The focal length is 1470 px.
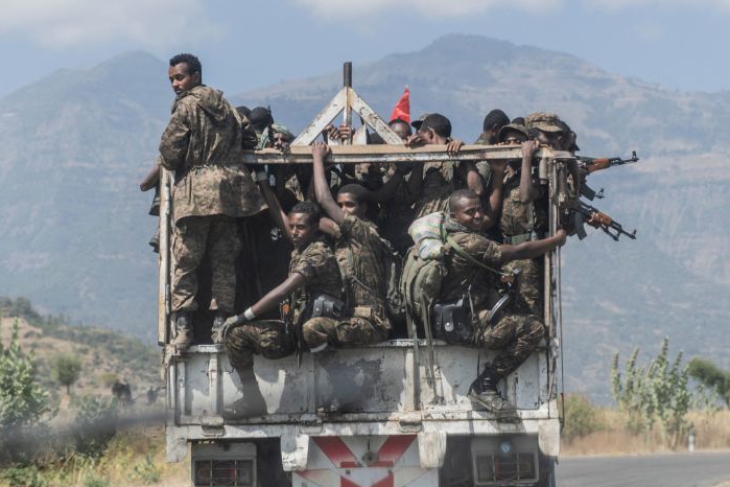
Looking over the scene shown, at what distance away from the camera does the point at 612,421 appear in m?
41.0

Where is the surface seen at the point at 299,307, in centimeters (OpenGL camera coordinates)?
(-41, -40, -908)

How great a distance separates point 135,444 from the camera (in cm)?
2461

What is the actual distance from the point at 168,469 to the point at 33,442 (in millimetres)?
2532

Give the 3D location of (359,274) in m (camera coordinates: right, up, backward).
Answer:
(-0.03, -0.19, -9.08)

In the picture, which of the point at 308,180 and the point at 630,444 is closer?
the point at 308,180

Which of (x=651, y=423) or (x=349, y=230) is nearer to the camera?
(x=349, y=230)

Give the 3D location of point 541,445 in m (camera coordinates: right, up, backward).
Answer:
(1.05, -1.20, -8.74)

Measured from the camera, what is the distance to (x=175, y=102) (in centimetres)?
937

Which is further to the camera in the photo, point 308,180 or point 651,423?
point 651,423

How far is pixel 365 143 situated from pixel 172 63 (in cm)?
202

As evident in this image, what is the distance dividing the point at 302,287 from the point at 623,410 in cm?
3156

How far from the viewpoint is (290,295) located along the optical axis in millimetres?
8960

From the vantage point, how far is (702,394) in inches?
1868

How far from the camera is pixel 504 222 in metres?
9.61

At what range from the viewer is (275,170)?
9987 mm

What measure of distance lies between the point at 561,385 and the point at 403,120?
328cm

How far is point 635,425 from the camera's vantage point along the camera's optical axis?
3856cm

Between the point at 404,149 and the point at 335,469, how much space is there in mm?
2029

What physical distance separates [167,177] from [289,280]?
1.08m

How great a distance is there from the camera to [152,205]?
9984 mm
